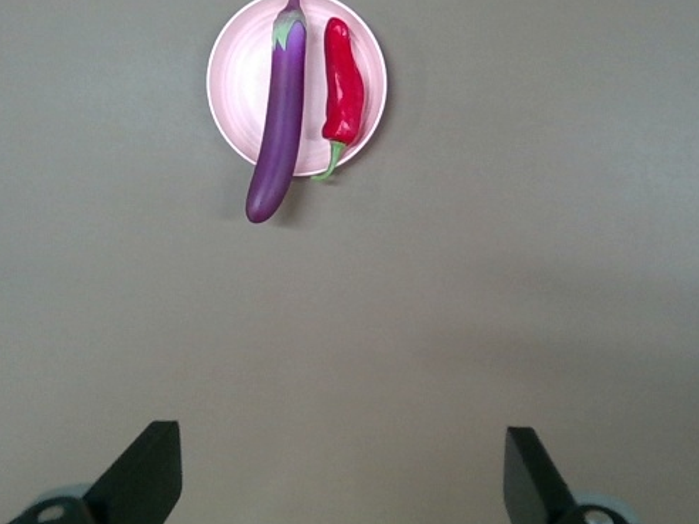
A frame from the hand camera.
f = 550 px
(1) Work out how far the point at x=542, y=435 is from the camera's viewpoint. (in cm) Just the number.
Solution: 67.1
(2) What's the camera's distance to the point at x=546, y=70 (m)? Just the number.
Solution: 0.600
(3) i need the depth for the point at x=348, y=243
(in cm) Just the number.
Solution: 65.0
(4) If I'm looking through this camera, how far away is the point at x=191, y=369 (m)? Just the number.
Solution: 0.691
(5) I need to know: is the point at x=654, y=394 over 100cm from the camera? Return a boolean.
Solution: false
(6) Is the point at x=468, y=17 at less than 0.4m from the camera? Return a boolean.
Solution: false
